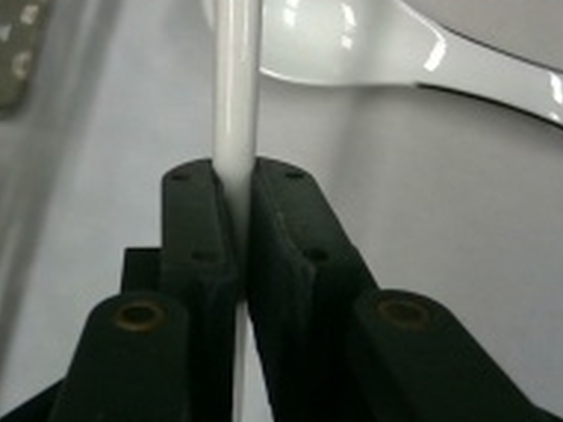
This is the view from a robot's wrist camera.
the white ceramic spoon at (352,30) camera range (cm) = 19.4
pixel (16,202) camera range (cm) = 19.9
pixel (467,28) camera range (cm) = 20.2
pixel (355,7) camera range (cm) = 19.4
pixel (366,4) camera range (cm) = 19.4
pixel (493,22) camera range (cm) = 20.2
